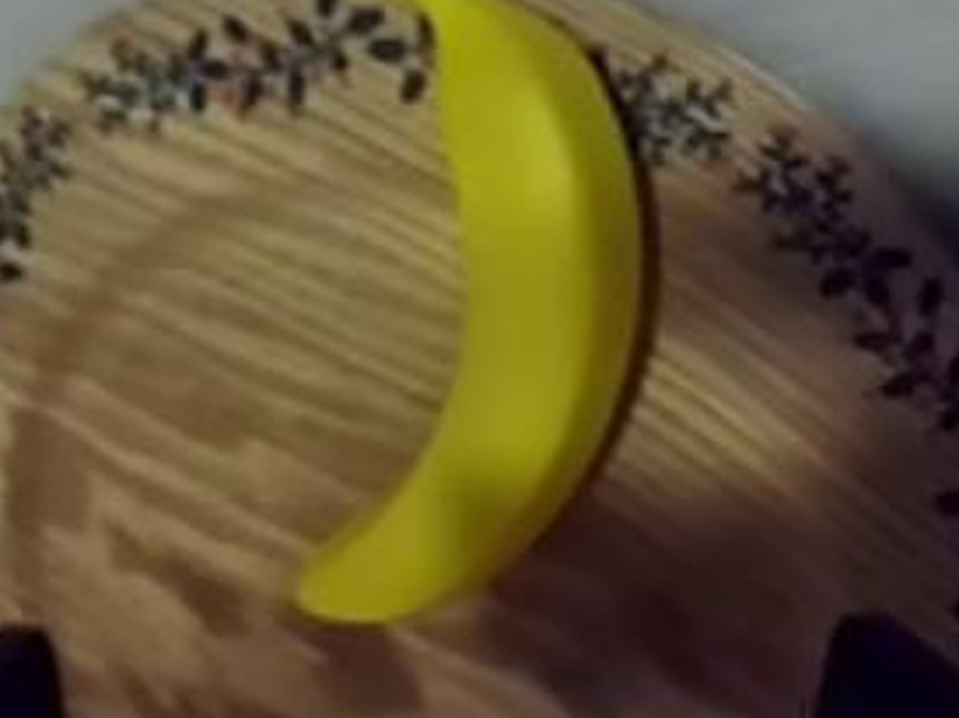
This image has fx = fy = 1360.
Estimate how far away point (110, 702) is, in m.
0.355
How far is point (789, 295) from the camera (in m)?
0.264
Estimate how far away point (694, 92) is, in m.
0.265
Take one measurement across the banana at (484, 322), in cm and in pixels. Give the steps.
Real size ≈ 12.6 cm
Endpoints: (450, 596), (524, 9)
Size in the image = √((524 - 450)² + (596 - 9)²) = 592 px
